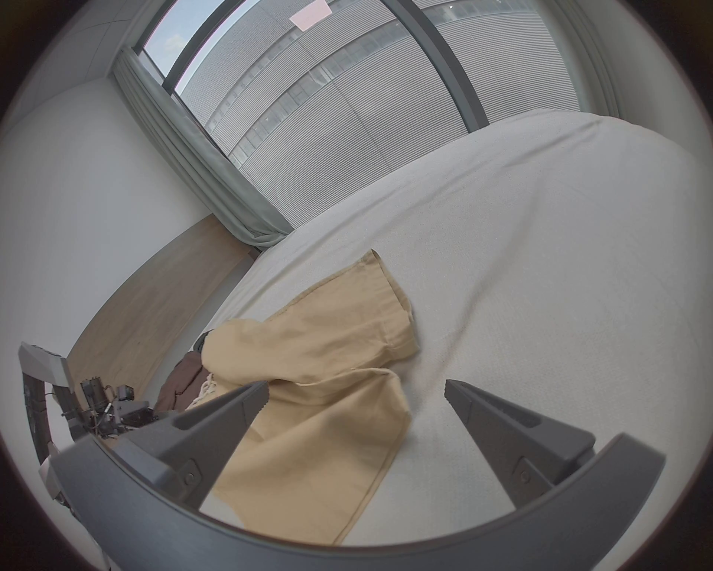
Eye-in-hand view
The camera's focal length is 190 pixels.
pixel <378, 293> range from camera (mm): 243
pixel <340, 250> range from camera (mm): 439
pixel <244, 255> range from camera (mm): 1203
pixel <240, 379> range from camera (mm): 201
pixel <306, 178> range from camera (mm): 1077
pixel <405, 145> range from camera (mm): 909
